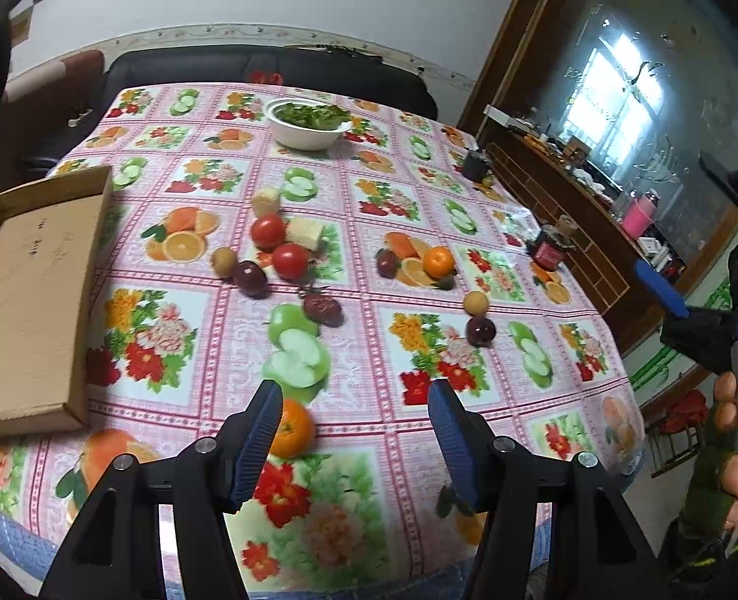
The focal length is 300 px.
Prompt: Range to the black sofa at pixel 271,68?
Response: Maybe 104.5 cm.

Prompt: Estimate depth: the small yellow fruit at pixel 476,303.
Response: Roughly 28.8 cm.

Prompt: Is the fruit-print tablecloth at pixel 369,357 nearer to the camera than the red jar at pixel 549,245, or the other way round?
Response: It looks like the fruit-print tablecloth is nearer.

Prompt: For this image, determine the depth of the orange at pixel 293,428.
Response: 15.5 cm, roughly.

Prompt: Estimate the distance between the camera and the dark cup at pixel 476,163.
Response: It's 57.5 cm away.

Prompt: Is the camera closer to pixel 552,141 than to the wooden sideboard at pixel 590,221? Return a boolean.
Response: false

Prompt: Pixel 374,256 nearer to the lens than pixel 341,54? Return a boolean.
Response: true

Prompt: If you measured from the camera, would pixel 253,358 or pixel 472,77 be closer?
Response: Going with pixel 253,358.

